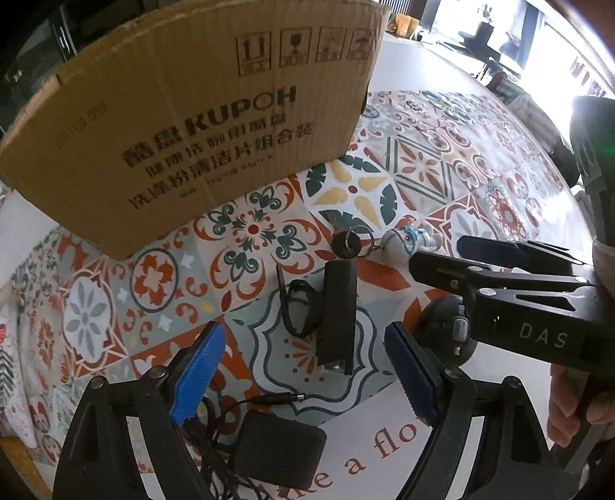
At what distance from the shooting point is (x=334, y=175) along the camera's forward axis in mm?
203

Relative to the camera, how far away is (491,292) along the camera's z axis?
7.2 centimetres

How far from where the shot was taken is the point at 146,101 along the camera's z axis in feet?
0.235

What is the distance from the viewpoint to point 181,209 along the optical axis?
0.521 feet

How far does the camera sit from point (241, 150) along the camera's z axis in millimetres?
139

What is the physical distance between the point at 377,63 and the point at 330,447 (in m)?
0.546

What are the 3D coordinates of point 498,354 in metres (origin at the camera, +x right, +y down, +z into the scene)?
(0.184, 0.089, 0.155)

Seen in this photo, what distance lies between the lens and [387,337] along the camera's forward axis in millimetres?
112

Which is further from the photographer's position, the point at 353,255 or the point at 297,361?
the point at 353,255

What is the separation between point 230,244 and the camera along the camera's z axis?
175 millimetres

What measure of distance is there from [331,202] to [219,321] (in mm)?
128

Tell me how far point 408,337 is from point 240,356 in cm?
11.0

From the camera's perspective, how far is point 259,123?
12.5 centimetres

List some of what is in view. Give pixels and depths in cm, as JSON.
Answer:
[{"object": "black power adapter", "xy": [279, 450], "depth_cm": 10.5}, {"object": "strap", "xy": [310, 294], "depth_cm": 16.5}, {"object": "figurine", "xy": [408, 240], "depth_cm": 15.6}, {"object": "large cardboard box", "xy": [185, 135], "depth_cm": 10.3}]

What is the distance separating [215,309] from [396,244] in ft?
0.445

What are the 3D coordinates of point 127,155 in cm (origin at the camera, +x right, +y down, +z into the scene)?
(-9.5, -5.6, 9.0)

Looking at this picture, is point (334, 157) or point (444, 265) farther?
point (334, 157)

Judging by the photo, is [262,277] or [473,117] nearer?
[262,277]
